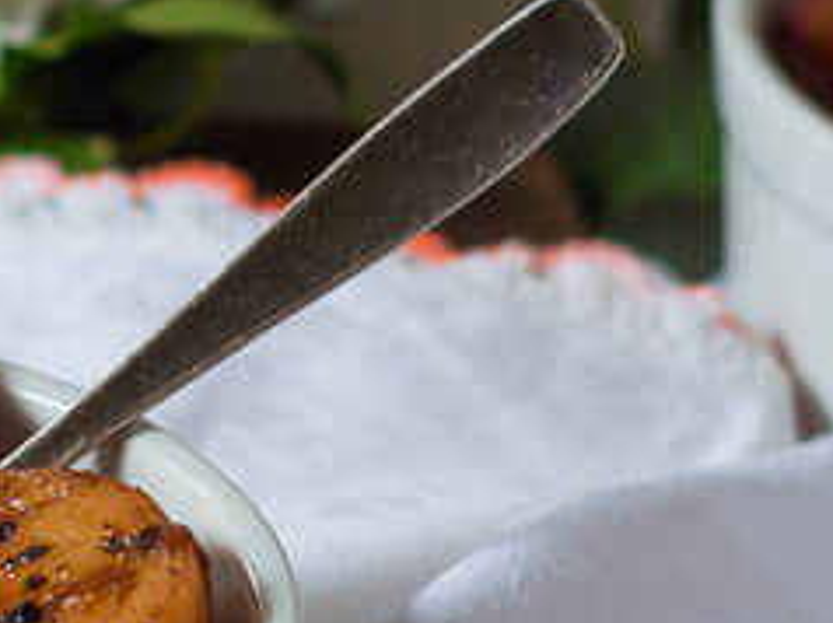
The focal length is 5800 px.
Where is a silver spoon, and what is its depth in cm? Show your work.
Pixel: (362, 211)
Edge pixels: (12, 470), (607, 15)
Span in the image = √((607 − 12)² + (470 − 15)²) = 749 px
Physical span ≈ 6.2 cm
Depth = focal length × physical span ÷ span in the image = 5800 × 6.2 ÷ 749 = 48.0 cm
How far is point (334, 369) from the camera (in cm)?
53.3
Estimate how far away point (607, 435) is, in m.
0.527
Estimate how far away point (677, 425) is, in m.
0.528
